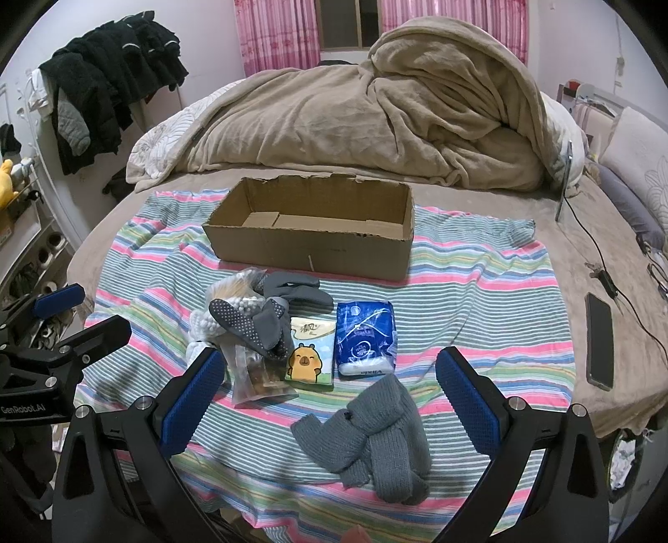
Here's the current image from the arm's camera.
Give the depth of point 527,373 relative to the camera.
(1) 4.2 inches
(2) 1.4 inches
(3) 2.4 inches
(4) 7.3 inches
4
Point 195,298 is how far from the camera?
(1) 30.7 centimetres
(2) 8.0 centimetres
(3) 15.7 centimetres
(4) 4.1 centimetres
1
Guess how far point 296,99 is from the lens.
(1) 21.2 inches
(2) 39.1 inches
1
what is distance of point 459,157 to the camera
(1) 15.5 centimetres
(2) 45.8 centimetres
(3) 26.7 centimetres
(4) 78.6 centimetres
2
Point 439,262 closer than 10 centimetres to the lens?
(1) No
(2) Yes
1
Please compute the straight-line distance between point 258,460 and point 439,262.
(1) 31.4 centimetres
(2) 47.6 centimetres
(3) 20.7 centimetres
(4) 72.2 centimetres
1
